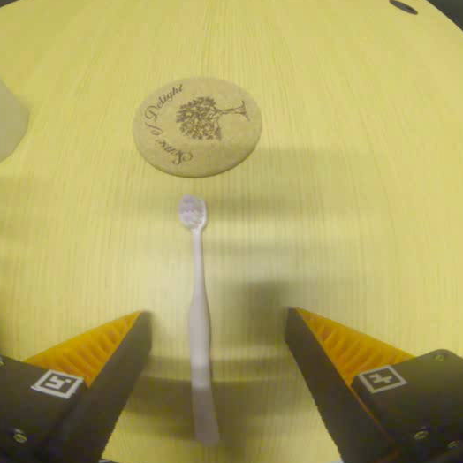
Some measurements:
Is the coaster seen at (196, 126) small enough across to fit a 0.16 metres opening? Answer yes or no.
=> Yes
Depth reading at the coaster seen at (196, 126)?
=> 0.206 metres or so.
